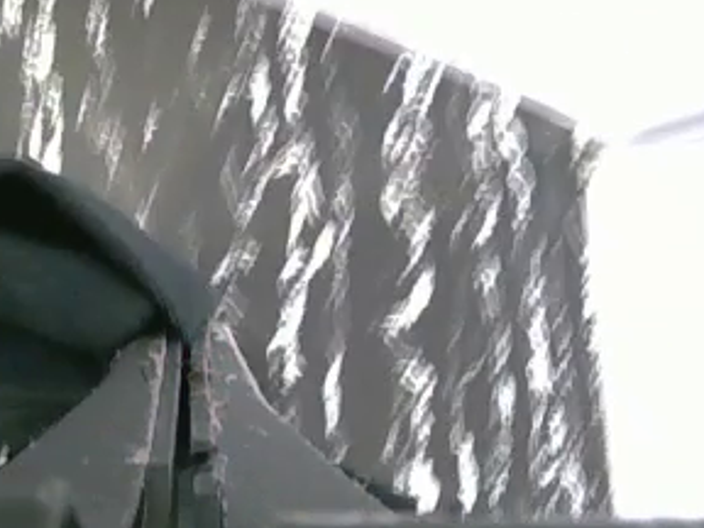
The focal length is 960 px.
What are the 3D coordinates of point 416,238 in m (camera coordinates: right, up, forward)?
(0.049, 0.021, 0.766)

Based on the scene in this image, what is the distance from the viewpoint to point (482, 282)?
0.819 metres

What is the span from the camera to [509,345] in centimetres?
82.9

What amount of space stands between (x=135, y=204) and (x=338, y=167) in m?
0.189

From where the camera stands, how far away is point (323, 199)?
69.7cm

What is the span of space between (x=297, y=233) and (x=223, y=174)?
0.237ft

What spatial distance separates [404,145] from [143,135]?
25.5cm

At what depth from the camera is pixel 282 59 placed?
2.269 ft

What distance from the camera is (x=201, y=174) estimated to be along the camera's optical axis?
24.29 inches

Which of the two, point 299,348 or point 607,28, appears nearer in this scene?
point 299,348

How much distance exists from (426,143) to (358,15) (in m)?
0.120

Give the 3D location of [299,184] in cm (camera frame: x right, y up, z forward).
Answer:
(-3.9, 5.7, 68.2)

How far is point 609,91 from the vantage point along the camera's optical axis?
93.0 centimetres

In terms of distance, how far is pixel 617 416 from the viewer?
0.931 m

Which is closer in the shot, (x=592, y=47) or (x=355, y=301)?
(x=355, y=301)

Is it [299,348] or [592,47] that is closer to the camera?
[299,348]

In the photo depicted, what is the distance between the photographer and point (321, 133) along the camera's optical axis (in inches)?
27.90

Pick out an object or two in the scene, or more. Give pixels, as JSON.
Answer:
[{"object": "black cloth", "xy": [15, 284]}]
